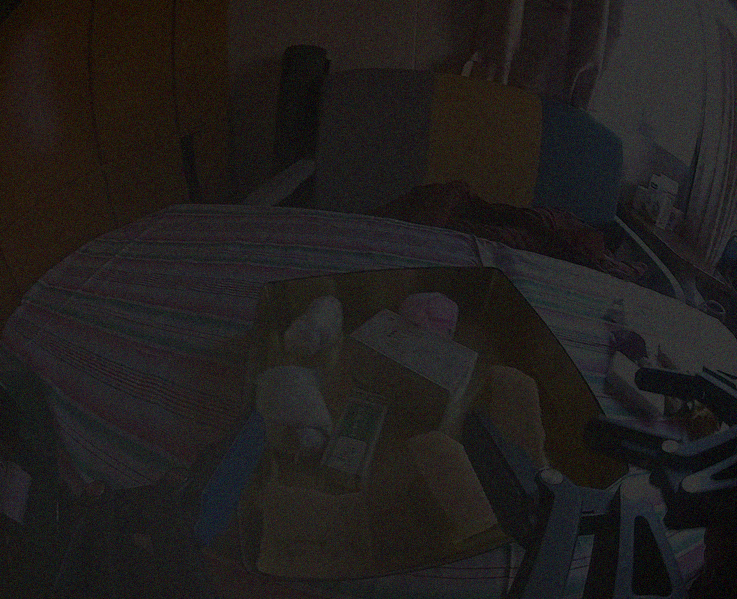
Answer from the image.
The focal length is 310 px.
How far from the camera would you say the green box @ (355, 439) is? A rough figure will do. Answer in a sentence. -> The camera sees the green box @ (355, 439) at a depth of 20cm.
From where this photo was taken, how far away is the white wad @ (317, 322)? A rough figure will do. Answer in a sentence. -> The scene depth at the white wad @ (317, 322) is 29cm.
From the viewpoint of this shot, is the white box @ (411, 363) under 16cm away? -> no
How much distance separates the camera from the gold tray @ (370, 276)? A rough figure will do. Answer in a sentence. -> In this image, the depth of the gold tray @ (370, 276) is roughly 34cm.
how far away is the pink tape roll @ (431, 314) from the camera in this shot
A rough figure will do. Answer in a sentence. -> Along the camera's viewing axis, the pink tape roll @ (431, 314) is 27cm out.
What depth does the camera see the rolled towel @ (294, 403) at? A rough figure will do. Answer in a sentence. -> The rolled towel @ (294, 403) appears at a camera distance of 21cm.
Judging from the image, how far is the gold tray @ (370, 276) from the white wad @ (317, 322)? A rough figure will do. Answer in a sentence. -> The vector from the gold tray @ (370, 276) to the white wad @ (317, 322) has a length of 8cm.
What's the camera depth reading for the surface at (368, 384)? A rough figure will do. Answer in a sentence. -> The scene depth at the surface at (368, 384) is 27cm.
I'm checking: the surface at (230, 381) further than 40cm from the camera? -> no
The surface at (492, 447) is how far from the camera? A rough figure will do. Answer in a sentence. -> The picture puts the surface at (492, 447) at a depth of 9cm.
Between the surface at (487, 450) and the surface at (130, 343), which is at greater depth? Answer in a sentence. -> Depth comparison of the surface at (487, 450) and the surface at (130, 343): the farther is the surface at (130, 343).
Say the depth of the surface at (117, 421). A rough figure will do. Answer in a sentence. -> By my estimate, the surface at (117, 421) is 22cm from the camera.
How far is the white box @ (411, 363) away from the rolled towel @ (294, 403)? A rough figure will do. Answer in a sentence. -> Measured point to point, the white box @ (411, 363) and the rolled towel @ (294, 403) are 9cm apart.
